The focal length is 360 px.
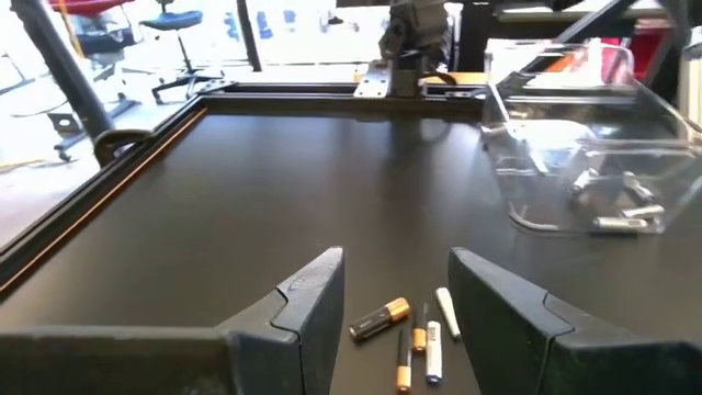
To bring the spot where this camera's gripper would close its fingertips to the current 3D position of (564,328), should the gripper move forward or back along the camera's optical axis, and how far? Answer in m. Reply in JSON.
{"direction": "back", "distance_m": 0.051}

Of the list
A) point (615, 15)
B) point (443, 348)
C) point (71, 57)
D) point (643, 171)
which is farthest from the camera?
point (71, 57)

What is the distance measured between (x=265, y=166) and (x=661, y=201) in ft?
1.415

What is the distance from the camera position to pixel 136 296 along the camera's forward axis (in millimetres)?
321

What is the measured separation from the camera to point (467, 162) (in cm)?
45.6

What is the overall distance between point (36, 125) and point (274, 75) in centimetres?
322.9

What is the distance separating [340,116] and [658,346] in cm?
56.9

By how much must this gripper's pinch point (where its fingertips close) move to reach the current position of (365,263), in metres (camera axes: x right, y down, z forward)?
(0.001, 0.040, 0.225)

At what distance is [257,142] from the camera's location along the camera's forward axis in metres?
0.533

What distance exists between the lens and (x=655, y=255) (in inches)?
12.60

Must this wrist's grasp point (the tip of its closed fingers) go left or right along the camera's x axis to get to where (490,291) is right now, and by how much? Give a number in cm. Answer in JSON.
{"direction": "right", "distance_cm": 1.8}

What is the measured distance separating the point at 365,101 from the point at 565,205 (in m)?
0.355

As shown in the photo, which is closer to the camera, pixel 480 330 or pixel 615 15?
pixel 480 330

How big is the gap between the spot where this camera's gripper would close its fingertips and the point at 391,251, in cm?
23.8

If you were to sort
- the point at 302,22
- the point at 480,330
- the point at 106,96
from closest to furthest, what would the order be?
the point at 480,330 → the point at 302,22 → the point at 106,96

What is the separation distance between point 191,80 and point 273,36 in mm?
905

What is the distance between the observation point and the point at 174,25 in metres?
2.884

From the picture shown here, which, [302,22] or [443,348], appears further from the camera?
[302,22]

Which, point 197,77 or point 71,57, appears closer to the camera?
point 71,57

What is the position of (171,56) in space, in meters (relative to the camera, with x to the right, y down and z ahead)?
(-1.714, -1.359, 3.310)

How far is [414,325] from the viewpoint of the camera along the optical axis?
0.919 ft

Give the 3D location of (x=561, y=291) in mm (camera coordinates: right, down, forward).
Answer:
(174, 76, 297)

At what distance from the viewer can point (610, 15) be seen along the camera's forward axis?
47.2cm

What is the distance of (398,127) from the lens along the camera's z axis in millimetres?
540

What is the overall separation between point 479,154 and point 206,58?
3.459 metres

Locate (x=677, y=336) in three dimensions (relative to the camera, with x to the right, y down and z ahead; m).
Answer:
(0.239, 0.100, 0.260)

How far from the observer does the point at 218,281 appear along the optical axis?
0.329 meters
